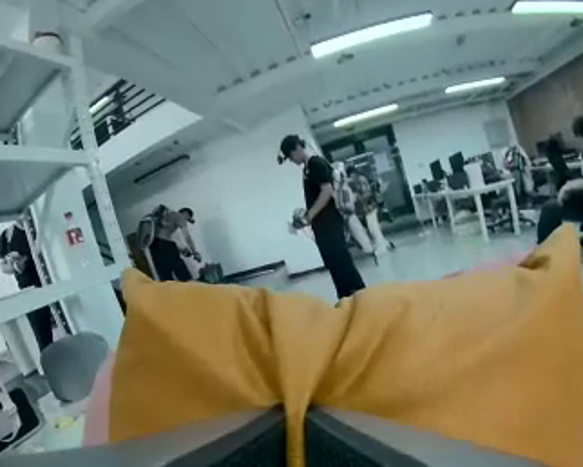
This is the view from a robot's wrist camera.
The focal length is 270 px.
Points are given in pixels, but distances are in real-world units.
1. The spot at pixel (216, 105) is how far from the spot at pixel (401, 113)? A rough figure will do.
3.3 meters
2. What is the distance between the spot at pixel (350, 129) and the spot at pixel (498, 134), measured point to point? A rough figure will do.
3.0 meters
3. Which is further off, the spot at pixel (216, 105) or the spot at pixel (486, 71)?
the spot at pixel (486, 71)
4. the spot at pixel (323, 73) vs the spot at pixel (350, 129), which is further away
the spot at pixel (350, 129)
